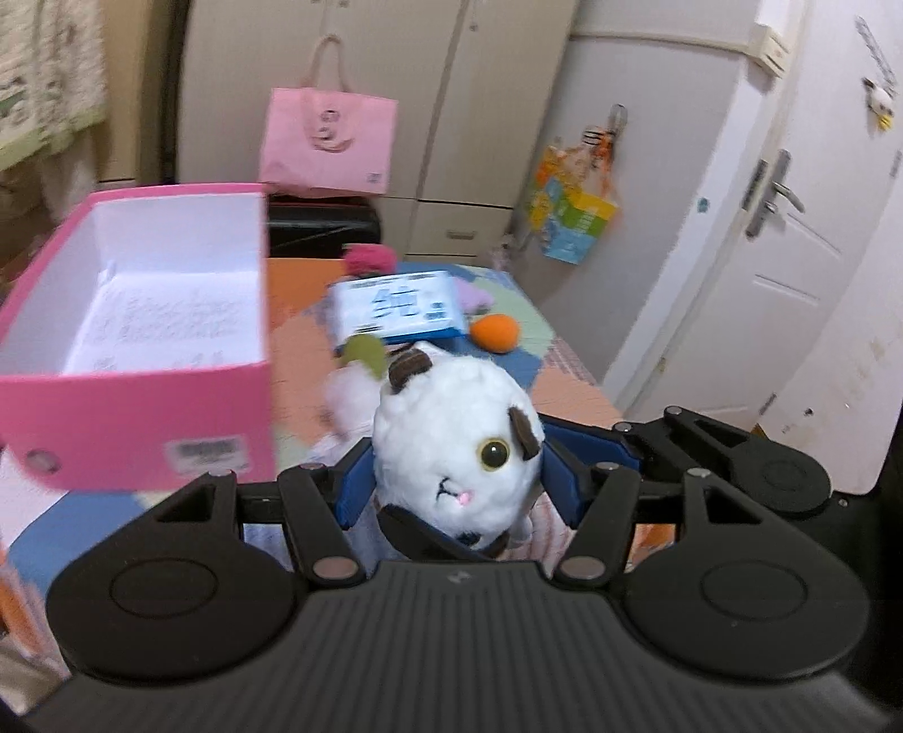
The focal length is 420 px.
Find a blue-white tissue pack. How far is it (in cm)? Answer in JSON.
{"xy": [394, 307], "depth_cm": 39.3}
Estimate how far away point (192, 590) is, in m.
0.048
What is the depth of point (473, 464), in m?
0.122
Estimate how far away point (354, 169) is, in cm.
92.7
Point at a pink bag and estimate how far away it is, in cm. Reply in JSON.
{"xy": [331, 141], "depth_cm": 88.7}
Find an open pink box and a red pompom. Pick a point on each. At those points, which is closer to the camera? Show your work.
Open pink box: at (135, 394), depth: about 16.8 cm
Red pompom: at (370, 260), depth: about 42.9 cm
Comparison: 16.8 < 42.9
Closer to the camera: open pink box
